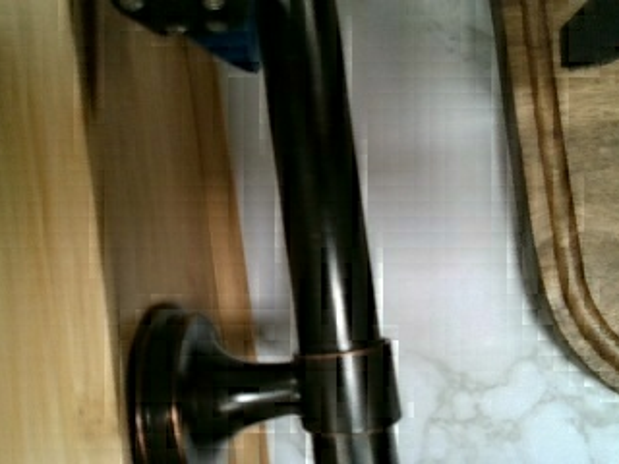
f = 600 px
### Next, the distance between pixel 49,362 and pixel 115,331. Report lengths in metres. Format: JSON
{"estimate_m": 0.013}

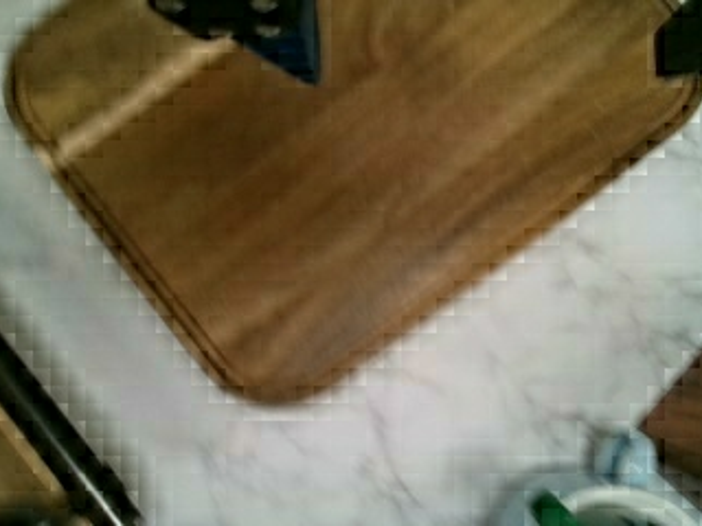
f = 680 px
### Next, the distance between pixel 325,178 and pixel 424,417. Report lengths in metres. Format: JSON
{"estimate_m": 0.166}

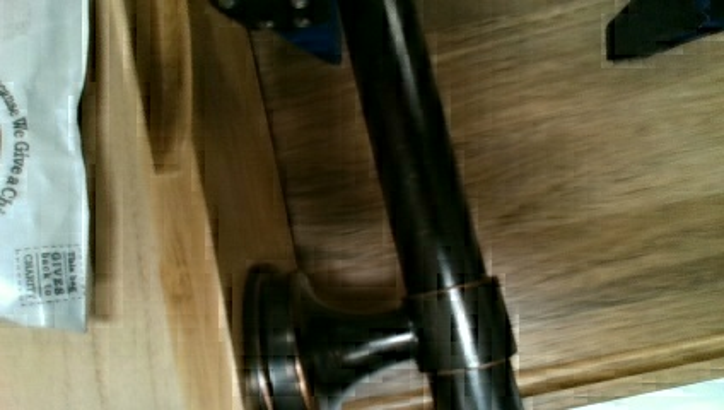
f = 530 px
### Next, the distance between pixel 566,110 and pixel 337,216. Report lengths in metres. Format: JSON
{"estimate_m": 0.098}

